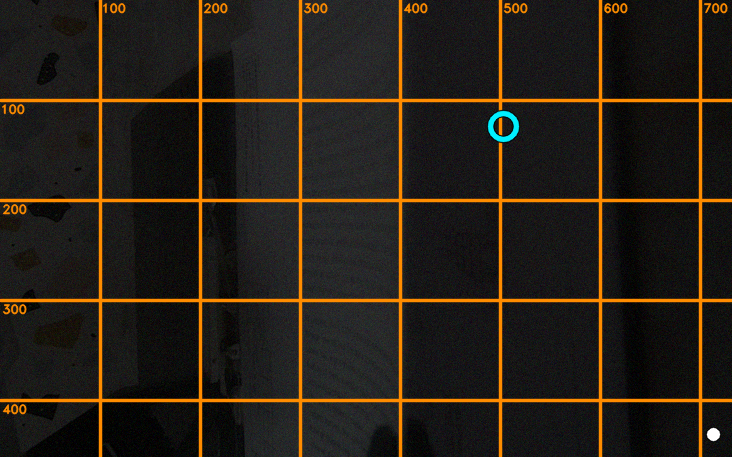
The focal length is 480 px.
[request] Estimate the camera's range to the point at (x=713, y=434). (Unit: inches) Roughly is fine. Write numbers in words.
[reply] Four inches
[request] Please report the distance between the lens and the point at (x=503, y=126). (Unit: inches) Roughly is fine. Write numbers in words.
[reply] Five inches
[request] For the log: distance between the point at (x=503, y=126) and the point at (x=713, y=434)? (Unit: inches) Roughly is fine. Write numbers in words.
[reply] Three inches
